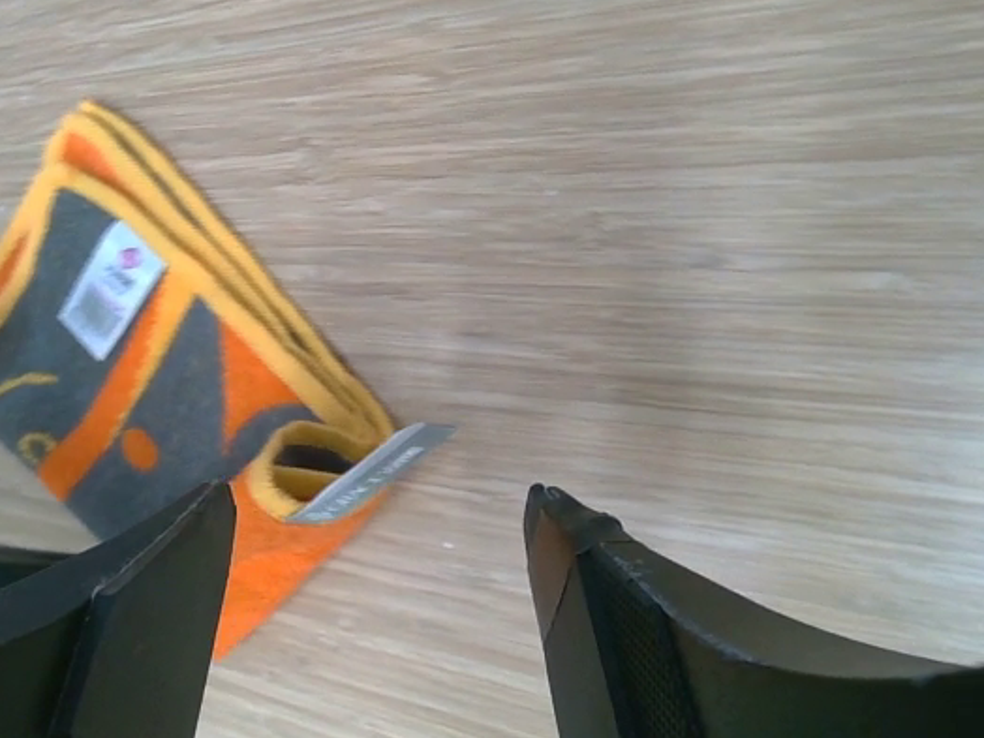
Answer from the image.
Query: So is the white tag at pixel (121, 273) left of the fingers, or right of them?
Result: left
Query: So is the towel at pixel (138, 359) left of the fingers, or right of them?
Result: left
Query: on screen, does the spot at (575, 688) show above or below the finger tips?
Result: below
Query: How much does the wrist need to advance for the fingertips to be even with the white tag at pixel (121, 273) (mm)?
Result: 149mm
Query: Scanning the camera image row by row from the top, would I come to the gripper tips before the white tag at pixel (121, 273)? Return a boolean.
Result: false
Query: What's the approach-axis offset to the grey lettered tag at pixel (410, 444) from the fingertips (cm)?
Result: 6.4cm
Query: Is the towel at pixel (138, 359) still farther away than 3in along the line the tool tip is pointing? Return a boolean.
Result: true
